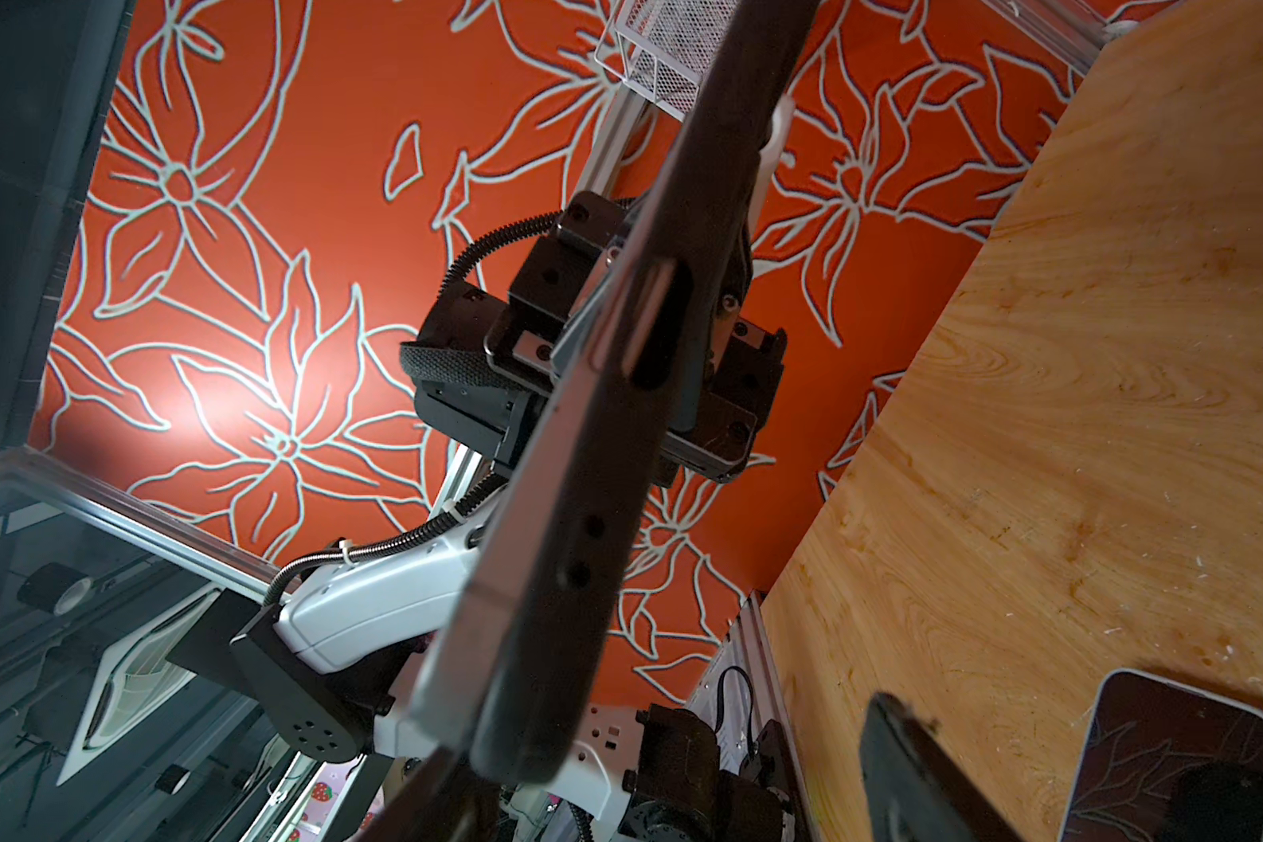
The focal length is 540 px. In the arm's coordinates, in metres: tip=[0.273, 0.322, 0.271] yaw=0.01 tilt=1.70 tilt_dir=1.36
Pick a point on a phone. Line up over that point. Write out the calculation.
Phone: pixel (1189, 778)
Where the gripper would land: below the picture
Gap right in the picture ~ 0.006 m
Gap up in the picture ~ 0.105 m
Picture right, in the arm's axes = (cos(yaw), sin(yaw)) = (cos(0.01), sin(0.01)) = (1.000, 0.010)
Picture up, in the arm's axes = (-sin(yaw), cos(yaw)) = (-0.010, 1.000)
Move = gap right * picture right + gap up * picture up = 0.006 * (1.000, 0.010) + 0.105 * (-0.010, 1.000) = (0.005, 0.105) m
Target = tip + move = (0.273, 0.322) + (0.005, 0.105) = (0.278, 0.427) m
Length of the move = sqrt(0.005**2 + 0.105**2) = 0.105 m
Already lined up (within 0.02 m)? 0.105 >= 0.02, so no
